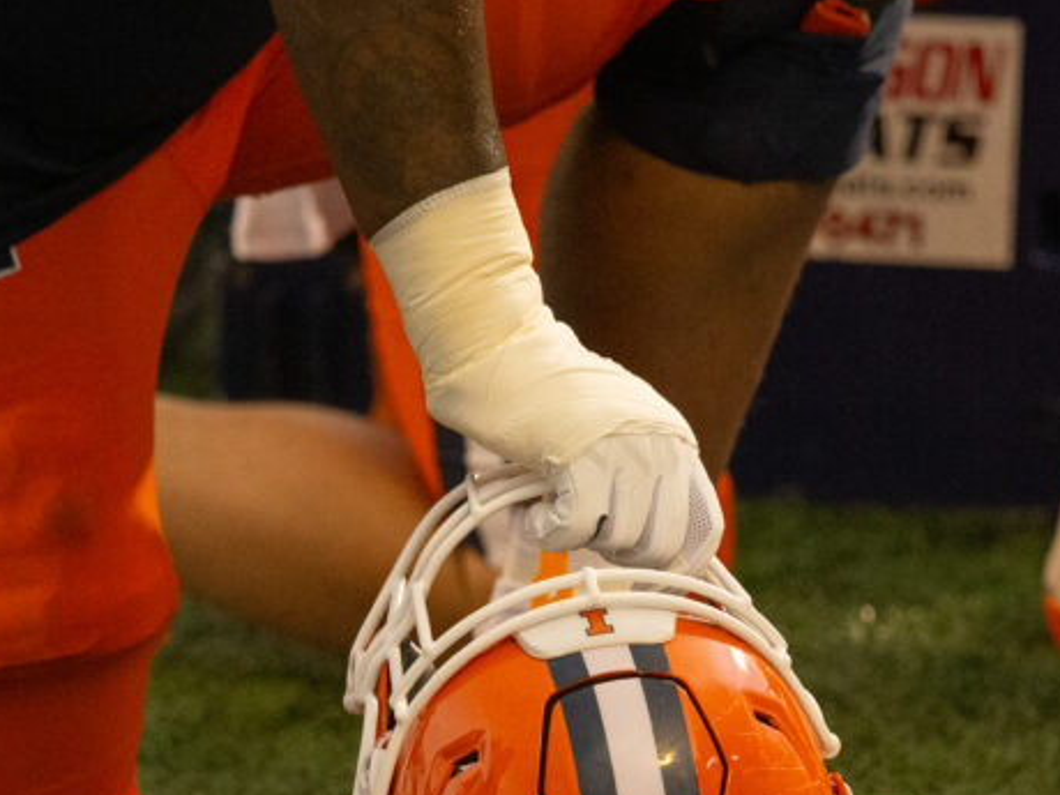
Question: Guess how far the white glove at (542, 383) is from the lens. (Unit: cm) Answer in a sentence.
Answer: In camera coordinates, the white glove at (542, 383) has a depth of 153.3 centimetres.

